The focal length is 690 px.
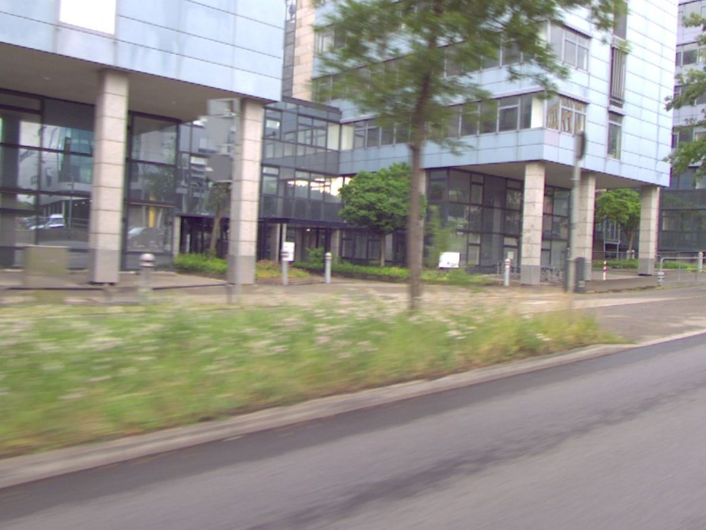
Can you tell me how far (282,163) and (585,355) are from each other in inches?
1375

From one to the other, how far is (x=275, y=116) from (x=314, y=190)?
17.6 feet

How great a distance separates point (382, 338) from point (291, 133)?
36.4 meters

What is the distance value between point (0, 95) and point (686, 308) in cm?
2304

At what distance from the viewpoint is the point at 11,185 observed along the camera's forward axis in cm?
2331

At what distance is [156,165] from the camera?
2700 centimetres

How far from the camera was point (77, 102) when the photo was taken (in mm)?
24750

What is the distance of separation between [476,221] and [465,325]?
33.5 meters

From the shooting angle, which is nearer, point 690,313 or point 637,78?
point 690,313

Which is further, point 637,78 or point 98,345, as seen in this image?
point 637,78

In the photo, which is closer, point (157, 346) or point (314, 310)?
point (157, 346)

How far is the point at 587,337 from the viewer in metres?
9.35

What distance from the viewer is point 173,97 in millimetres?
23621

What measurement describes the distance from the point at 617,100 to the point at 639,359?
1313 inches

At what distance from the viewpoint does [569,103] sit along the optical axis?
38202 millimetres

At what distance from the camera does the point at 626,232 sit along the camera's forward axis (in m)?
63.0

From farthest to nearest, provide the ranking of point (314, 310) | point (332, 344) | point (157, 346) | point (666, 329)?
point (666, 329) > point (314, 310) > point (332, 344) > point (157, 346)

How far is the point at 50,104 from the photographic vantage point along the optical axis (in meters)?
24.1

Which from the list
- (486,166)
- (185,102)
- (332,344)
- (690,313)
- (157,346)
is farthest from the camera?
(486,166)

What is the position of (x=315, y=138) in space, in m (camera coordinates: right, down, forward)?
(-2.46, -7.82, 43.93)

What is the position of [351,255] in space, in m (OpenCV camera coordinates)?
(-0.14, -0.59, 45.08)

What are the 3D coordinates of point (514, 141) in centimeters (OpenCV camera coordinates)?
(817, -606, 3544)

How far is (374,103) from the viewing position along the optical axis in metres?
9.54
